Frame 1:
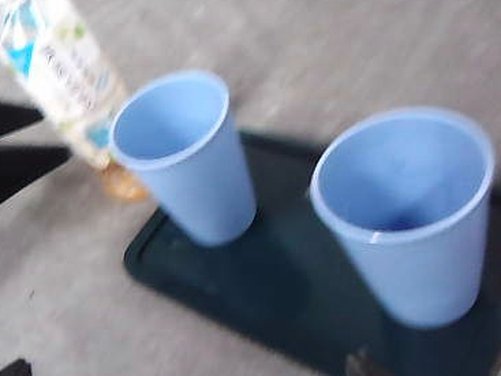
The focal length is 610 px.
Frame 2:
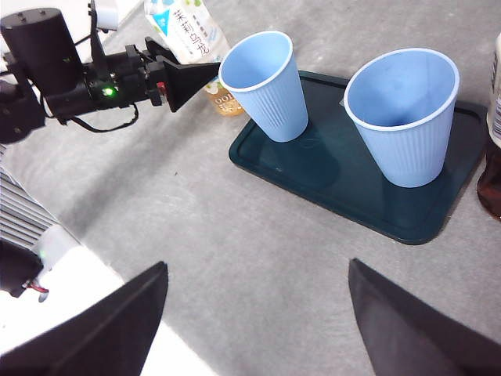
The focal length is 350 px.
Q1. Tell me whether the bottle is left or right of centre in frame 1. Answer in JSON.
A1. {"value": "left"}

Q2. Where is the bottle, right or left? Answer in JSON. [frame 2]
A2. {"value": "right"}

